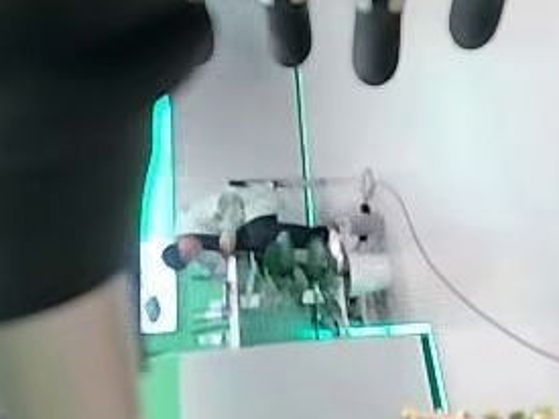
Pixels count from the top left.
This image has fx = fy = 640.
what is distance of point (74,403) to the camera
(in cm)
7.7

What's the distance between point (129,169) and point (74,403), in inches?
1.2

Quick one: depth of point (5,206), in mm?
61

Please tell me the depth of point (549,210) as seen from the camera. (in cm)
163.2

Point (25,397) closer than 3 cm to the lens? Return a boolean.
false

